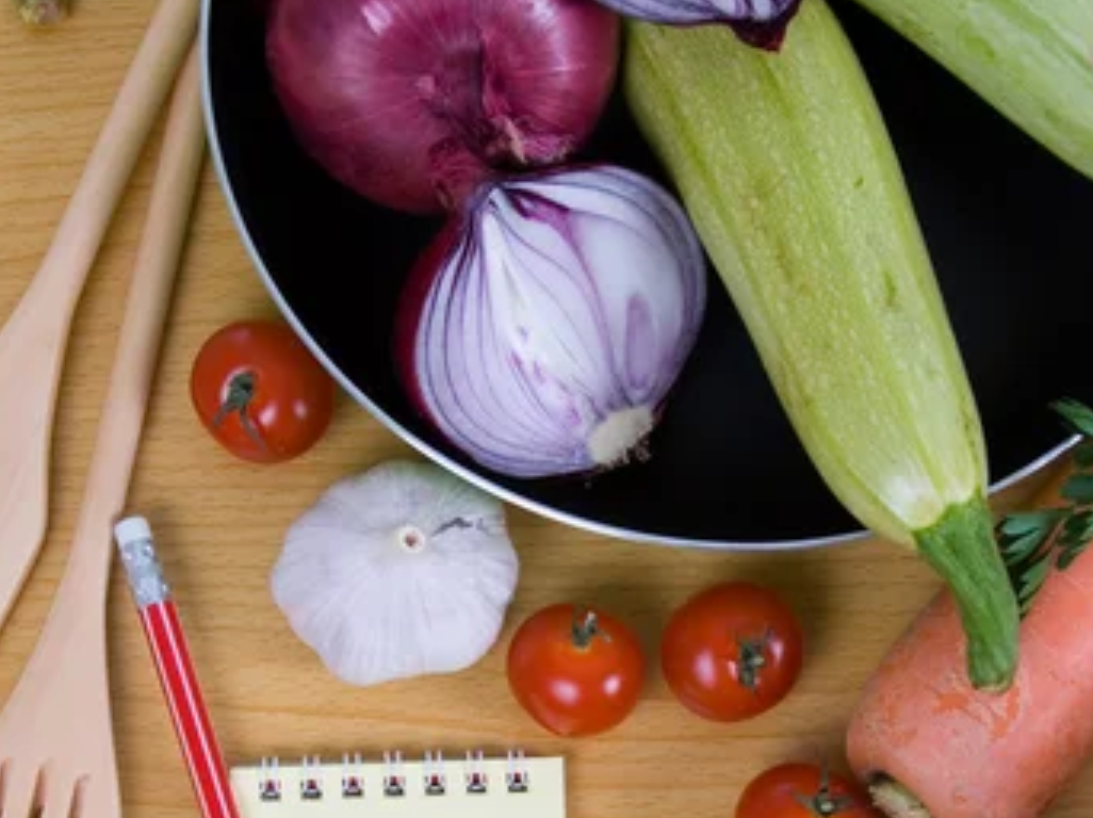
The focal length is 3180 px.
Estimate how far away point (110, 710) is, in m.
0.681
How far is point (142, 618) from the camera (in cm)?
66.7
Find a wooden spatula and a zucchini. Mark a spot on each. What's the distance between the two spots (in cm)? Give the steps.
Wooden spatula: pixel (52, 726), depth ≈ 67.8 cm
Zucchini: pixel (832, 289), depth ≈ 58.8 cm
Difference in the image plane ≈ 17.7 cm
Depth difference = 67.8 − 58.8 = 9.0 cm
Distance = √(difference in the image plane² + depth difference²) = √(17.7² + 9.0²) = 19.9 cm
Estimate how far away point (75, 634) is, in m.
0.677
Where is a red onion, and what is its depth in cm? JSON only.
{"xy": [436, 36], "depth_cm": 59.3}
